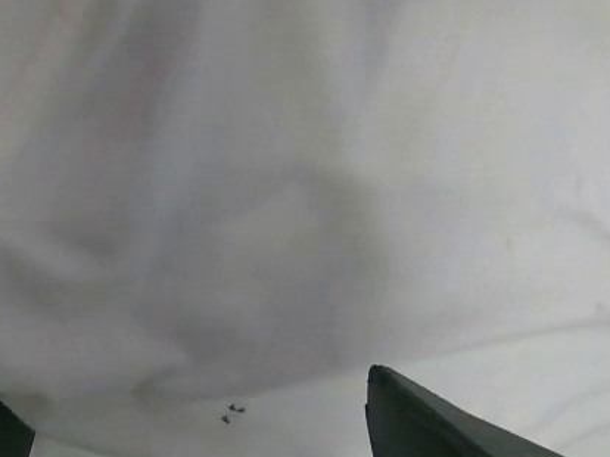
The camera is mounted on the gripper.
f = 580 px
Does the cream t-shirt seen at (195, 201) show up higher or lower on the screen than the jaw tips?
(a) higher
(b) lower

a

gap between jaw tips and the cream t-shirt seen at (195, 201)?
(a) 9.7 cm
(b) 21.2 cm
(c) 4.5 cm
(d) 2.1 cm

c

